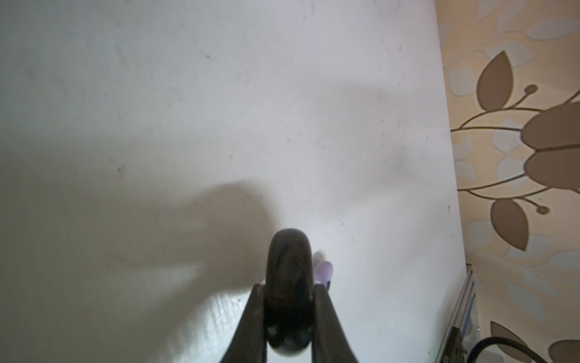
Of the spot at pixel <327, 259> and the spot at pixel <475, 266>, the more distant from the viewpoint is the spot at pixel <475, 266>.
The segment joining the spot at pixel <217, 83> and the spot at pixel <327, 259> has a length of 138 mm.
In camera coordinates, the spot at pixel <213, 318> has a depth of 104 mm.
